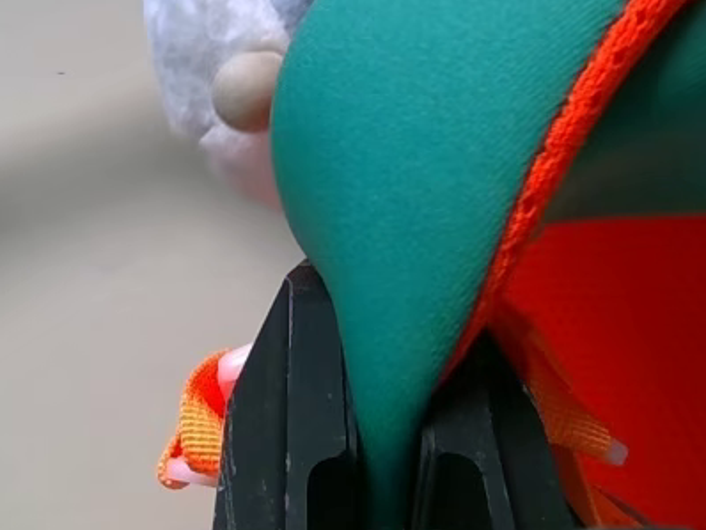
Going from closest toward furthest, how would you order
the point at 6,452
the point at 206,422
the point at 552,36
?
the point at 552,36 → the point at 206,422 → the point at 6,452

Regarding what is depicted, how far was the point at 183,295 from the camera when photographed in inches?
13.91

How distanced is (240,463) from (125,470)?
0.722 feet

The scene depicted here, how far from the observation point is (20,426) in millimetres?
289

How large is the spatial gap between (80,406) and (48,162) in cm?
21.0

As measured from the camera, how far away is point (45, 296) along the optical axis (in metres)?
0.349

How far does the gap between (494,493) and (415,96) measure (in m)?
0.043

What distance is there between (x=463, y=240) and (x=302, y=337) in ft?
0.104

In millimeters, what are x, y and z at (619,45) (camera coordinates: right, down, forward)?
(26, -21, 68)

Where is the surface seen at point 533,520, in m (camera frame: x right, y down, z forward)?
(0.018, 0.026, 0.074)

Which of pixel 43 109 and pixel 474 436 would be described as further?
pixel 43 109

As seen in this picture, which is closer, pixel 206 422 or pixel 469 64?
pixel 469 64

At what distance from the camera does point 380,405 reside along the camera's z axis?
0.278 feet

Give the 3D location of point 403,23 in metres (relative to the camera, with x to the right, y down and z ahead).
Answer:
(0.005, -0.026, 0.074)

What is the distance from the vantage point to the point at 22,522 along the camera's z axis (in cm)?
25.7

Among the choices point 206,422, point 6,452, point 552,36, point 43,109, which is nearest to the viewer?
point 552,36

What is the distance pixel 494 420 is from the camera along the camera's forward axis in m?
0.086

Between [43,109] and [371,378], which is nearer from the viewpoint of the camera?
[371,378]

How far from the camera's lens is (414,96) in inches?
2.92

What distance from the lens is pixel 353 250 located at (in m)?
0.083

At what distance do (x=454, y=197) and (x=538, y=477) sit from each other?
32mm

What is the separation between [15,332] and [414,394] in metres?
0.299

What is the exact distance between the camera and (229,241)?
386 millimetres
